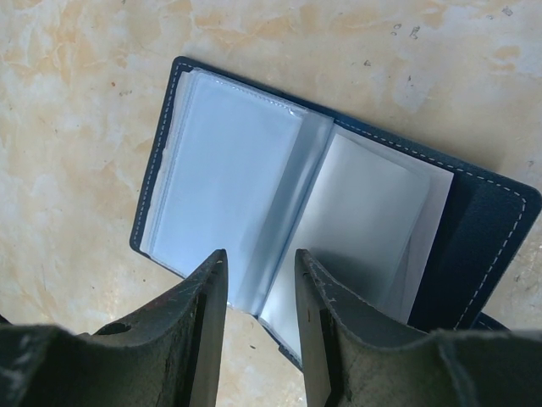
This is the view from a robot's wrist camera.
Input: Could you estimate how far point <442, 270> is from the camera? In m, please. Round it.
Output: Maybe 0.13 meters.
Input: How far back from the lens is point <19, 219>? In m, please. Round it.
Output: Looks like 0.25 meters.
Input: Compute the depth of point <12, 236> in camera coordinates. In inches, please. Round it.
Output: 10 inches or so.
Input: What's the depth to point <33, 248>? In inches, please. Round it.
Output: Roughly 10 inches from the viewpoint.
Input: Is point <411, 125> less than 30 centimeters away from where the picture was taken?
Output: yep
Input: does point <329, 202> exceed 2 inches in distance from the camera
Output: yep
